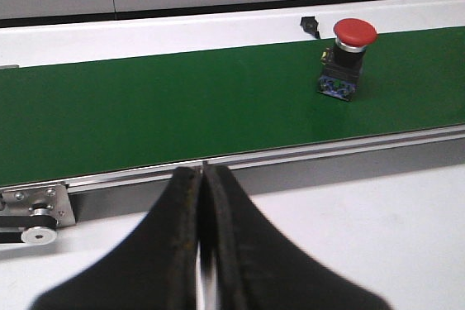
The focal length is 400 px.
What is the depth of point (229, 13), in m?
0.64
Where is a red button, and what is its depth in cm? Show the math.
Position in the image: (353, 31)
Edges: (334, 32), (376, 32)
Span in pixels = 376 − 334 = 42 px
Actual span ≈ 3.7 cm
Depth = focal length × actual span ÷ span in pixels = 400 × 3.7 ÷ 42 = 35.2 cm
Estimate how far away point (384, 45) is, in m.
0.47
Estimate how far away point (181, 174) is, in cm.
11.3
